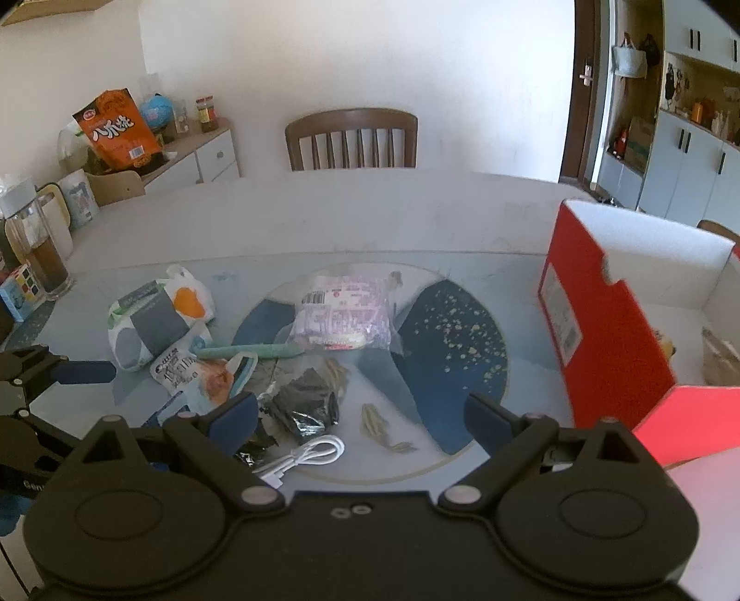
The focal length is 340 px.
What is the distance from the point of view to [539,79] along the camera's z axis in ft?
2.974

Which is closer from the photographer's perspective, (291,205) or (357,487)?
(357,487)

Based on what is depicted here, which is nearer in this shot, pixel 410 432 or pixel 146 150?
pixel 410 432

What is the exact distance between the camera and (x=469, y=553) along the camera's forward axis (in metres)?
0.042

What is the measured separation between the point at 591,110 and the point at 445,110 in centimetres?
225.0

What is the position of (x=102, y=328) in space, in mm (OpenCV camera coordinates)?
(-316, 15, 332)

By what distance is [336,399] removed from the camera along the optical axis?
256 millimetres

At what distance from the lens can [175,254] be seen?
1.429 ft

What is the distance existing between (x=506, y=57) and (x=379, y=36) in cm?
44.9

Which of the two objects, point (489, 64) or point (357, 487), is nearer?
point (357, 487)

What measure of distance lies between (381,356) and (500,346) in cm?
10.5

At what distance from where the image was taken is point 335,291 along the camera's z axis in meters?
0.282

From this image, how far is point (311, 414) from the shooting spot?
0.220 meters

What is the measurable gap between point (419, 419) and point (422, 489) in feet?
0.178

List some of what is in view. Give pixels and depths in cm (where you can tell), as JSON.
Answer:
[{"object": "round blue-patterned mat", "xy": [463, 338], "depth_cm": 29.5}, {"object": "red box", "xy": [597, 324], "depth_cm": 20.2}, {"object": "wooden chair", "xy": [352, 119], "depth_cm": 103.5}, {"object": "orange snack bag", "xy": [116, 130], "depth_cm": 58.0}, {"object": "white cable", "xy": [305, 456]}]

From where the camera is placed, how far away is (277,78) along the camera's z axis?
992mm

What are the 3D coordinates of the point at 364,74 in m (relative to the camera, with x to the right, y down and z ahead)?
(0.005, -0.835, 0.980)

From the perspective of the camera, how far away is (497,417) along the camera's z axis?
0.326 ft
